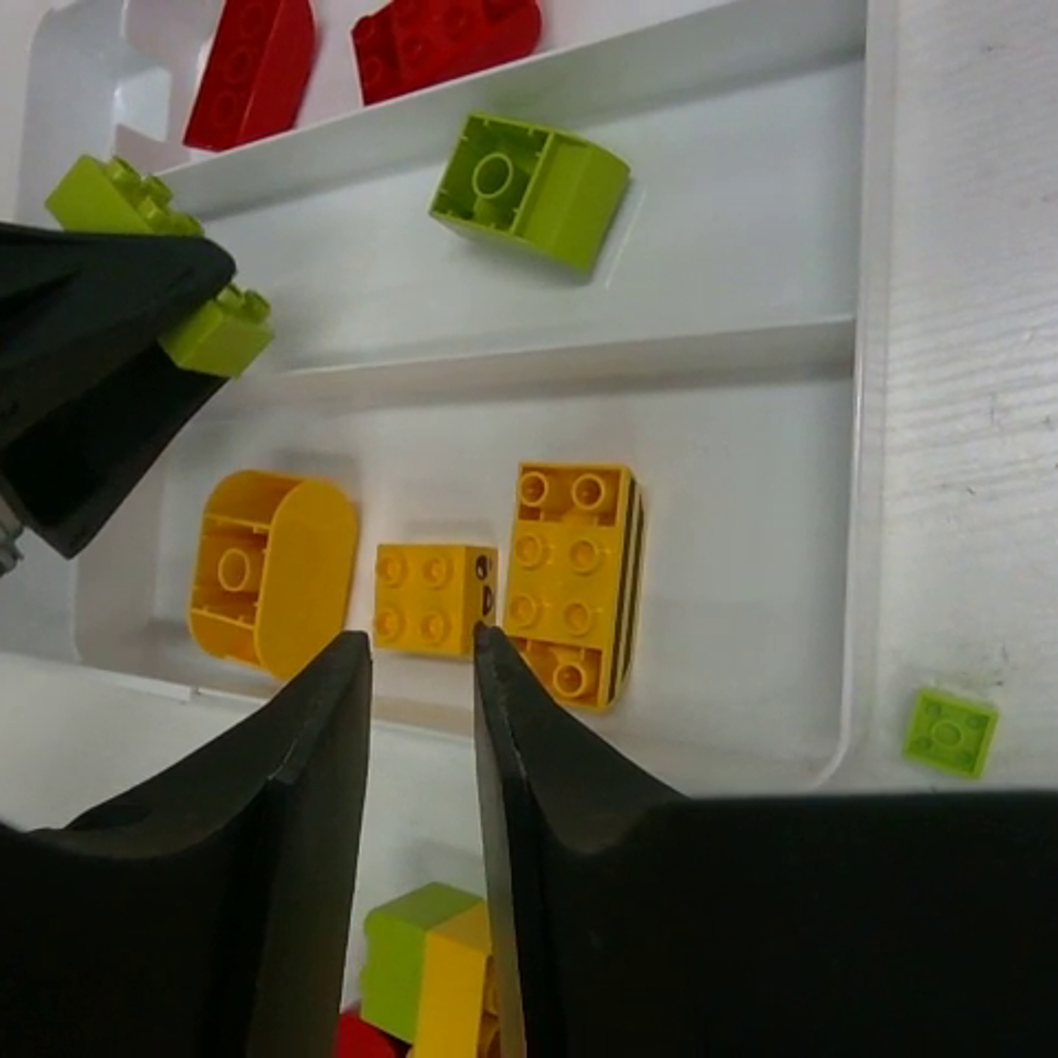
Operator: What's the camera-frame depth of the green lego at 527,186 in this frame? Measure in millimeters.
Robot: 246 mm.
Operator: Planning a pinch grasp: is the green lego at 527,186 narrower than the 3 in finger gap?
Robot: Yes.
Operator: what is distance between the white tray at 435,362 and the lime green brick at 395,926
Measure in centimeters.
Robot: 15.8 cm.
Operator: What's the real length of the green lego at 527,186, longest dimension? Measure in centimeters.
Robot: 5.0 cm.
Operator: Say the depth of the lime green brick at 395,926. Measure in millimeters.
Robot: 240 mm.
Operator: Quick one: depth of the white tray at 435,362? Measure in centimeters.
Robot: 24.8 cm.
